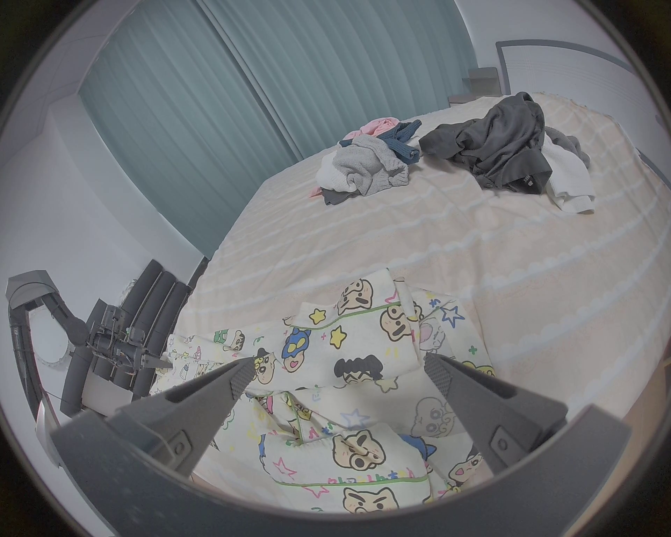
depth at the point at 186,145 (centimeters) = 109.2
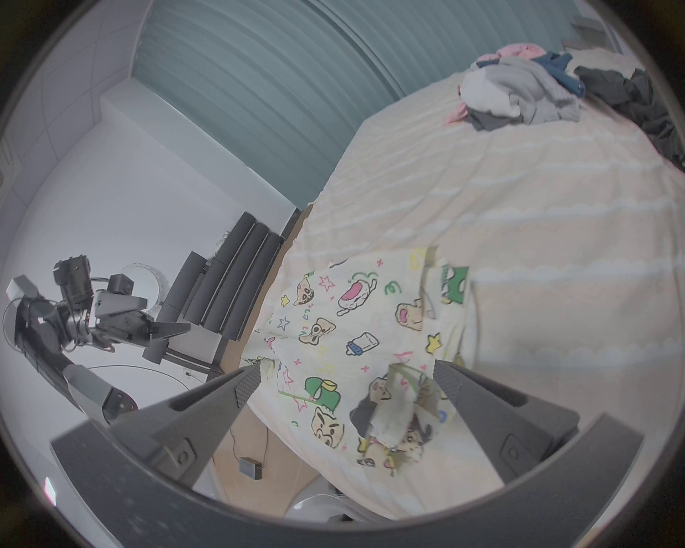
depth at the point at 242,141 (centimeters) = 146.1
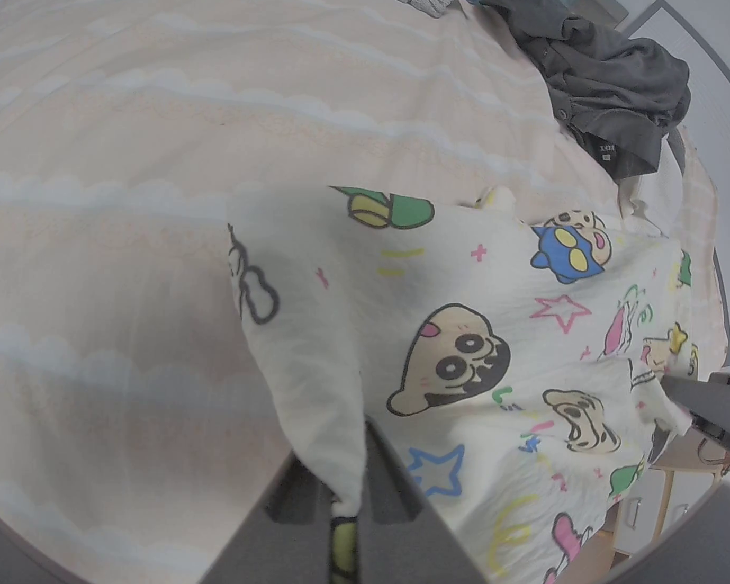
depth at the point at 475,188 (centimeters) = 15.8
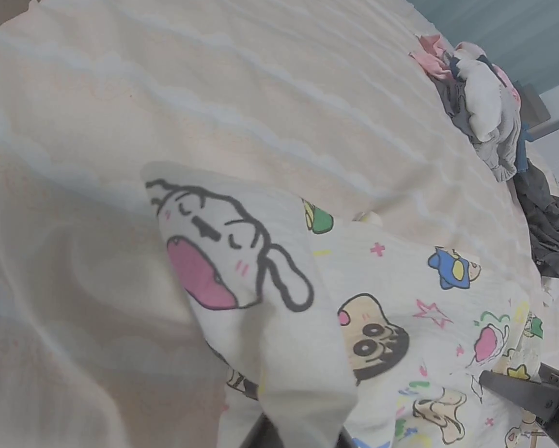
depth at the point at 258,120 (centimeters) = 17.0
